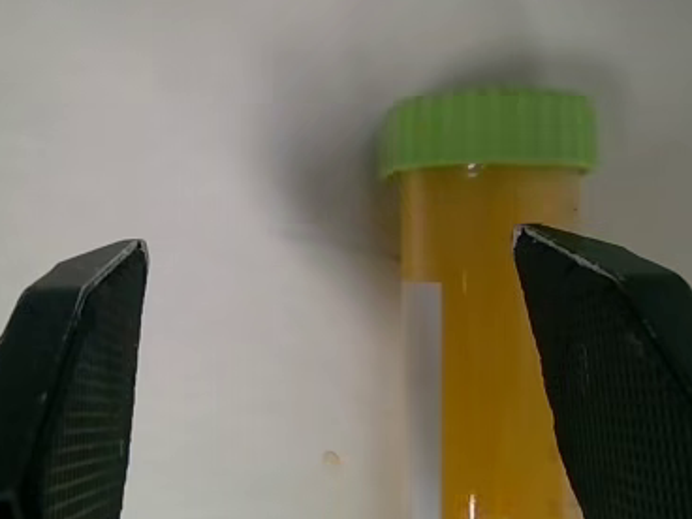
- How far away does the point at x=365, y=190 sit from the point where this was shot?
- Roughly 14.7 centimeters.
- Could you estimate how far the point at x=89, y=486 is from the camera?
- Roughly 7.0 centimeters.
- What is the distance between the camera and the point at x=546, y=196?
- Roughly 13.1 centimeters.
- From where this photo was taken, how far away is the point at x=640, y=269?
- Roughly 8.1 centimeters.
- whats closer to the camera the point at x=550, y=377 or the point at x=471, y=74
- The point at x=550, y=377.
